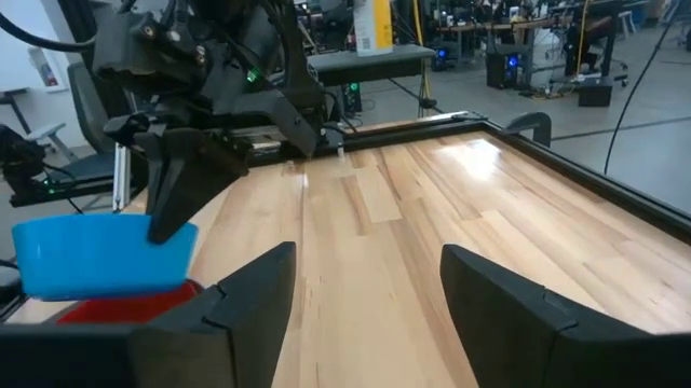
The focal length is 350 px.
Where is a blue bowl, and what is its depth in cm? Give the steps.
Location: (87, 257)
Edges: (104, 215), (107, 297)
Size in pixels = sqrt((107 - 104)**2 + (297 - 215)**2) = 82 px
True size ~ 5.2 cm
Distance = focal length * true size / size in pixels = 350 * 5.2 / 82 = 22.2 cm
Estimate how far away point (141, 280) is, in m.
0.229
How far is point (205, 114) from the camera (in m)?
0.238
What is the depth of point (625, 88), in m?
3.552
